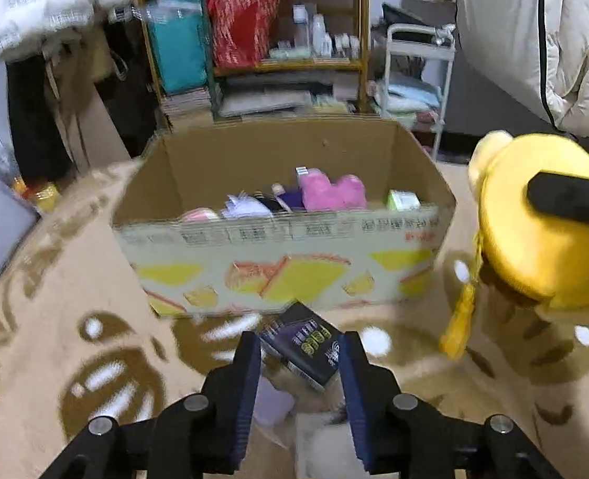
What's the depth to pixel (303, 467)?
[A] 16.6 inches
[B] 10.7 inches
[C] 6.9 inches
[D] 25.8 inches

C

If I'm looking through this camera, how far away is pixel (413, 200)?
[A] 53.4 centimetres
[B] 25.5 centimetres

B

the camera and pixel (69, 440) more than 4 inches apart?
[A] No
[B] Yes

B

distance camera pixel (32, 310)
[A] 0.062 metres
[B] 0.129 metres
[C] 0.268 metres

C

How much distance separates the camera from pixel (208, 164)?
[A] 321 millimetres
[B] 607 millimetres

A

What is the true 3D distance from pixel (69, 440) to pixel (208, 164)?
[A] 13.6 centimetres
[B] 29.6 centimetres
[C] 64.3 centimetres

B

